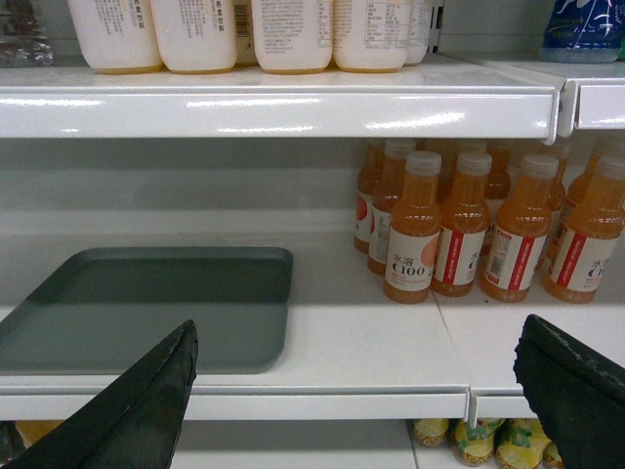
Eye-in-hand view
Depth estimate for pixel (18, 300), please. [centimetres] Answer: about 54.0 cm
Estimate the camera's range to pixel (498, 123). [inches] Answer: about 10.5 in
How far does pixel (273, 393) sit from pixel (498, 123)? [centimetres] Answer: about 32.5 cm
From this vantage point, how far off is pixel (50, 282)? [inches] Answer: about 21.7 in
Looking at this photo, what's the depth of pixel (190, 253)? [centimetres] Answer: about 62.9 cm
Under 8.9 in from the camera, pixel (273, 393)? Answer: no
